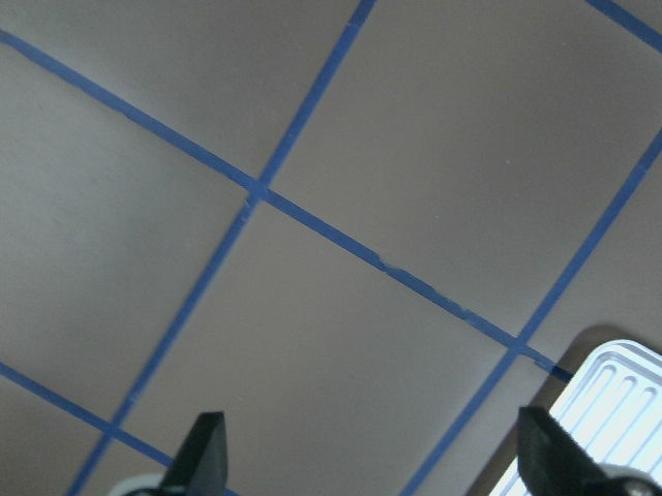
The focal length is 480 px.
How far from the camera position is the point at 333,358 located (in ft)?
1.29

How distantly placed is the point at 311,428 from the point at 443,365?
0.12 m

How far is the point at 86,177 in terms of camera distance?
14.68 inches

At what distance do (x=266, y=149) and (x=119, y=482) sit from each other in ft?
1.05

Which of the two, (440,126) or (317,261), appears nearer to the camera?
(440,126)

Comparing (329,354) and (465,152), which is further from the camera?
(329,354)

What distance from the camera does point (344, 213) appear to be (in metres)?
0.37

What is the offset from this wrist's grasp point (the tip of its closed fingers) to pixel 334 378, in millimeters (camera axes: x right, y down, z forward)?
(-10, 49, 237)

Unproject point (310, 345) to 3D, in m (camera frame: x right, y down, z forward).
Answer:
(-0.018, 0.078, 0.393)

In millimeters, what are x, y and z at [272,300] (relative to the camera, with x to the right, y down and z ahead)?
(-48, 41, 387)

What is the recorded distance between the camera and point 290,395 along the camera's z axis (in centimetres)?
40.2

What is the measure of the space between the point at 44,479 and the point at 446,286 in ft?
1.29

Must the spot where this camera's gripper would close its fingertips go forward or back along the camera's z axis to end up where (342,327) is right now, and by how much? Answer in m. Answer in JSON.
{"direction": "forward", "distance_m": 0.228}

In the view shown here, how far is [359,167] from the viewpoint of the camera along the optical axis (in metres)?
0.36

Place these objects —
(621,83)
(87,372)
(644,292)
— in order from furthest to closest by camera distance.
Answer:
(87,372)
(644,292)
(621,83)

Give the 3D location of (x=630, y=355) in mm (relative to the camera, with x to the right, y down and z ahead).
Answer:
(239, 85, 383)

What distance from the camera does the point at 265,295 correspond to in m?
0.39

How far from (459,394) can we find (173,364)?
0.784 feet

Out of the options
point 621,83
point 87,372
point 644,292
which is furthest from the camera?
point 87,372

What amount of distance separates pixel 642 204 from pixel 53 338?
0.48m

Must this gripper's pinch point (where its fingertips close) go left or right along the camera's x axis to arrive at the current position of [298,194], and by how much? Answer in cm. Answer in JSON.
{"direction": "left", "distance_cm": 3.8}

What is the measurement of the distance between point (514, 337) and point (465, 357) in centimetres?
4.2

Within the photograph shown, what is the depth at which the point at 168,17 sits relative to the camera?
1.145ft

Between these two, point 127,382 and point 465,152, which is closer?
point 465,152

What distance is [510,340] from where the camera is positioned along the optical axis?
386mm

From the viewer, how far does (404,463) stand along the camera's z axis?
16.13 inches

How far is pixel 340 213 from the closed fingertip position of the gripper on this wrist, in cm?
22.8
